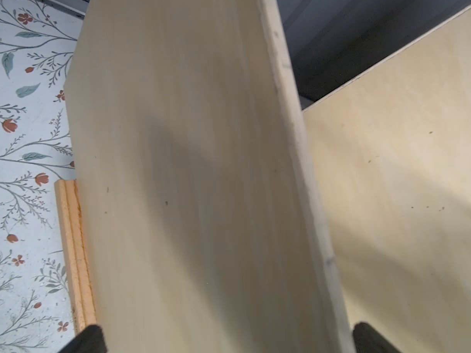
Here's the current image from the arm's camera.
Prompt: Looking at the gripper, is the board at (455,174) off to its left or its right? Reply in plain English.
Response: Relative to the end effector, the board at (455,174) falls on the right.

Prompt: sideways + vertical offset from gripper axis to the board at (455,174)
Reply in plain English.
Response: The in-plane displacement from the gripper axis to the board at (455,174) amounts to 24.9 cm right and 2.5 cm down.

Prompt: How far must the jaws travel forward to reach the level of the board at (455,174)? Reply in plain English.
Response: Moving straight along its axis, the tool tip reaches the level of the board at (455,174) after 19.5 cm.

